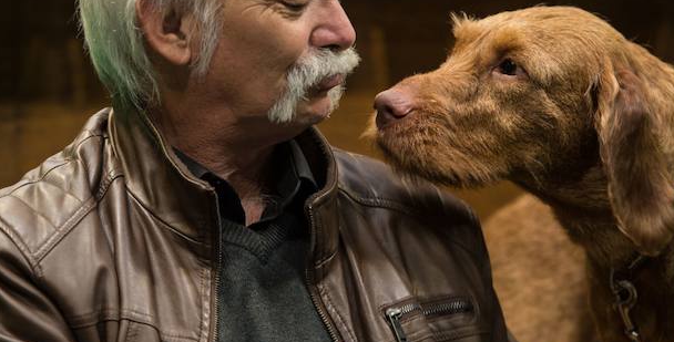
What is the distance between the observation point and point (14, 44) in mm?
2718

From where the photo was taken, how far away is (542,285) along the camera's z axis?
2760 millimetres

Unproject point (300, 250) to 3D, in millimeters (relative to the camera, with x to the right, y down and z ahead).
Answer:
(-69, 153, 1735)

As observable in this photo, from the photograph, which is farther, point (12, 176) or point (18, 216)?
point (12, 176)

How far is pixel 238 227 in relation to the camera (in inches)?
66.1

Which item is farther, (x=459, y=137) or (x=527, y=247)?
(x=527, y=247)

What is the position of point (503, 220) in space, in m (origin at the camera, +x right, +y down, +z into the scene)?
(0.52, 0.16, 2.83)

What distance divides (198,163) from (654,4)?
1.63 metres

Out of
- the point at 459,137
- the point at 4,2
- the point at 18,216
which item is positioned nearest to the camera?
the point at 18,216

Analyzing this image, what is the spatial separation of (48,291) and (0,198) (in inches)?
8.5

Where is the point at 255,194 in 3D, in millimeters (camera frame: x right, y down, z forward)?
(-168, 48, 1852)

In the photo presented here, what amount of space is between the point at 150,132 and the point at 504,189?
166cm

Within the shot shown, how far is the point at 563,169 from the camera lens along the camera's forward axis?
1.85m

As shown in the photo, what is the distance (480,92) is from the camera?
1.83 meters

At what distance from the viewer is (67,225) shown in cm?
152

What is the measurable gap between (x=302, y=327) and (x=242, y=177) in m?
0.36

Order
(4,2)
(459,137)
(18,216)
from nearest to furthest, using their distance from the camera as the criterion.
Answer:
(18,216) → (459,137) → (4,2)

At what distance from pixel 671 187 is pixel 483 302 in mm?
436

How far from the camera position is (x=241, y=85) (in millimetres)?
1706

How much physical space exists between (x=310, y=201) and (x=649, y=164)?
25.5 inches

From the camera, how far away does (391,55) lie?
2818 millimetres

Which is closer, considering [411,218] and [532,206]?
[411,218]

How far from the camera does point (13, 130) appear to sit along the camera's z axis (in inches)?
108
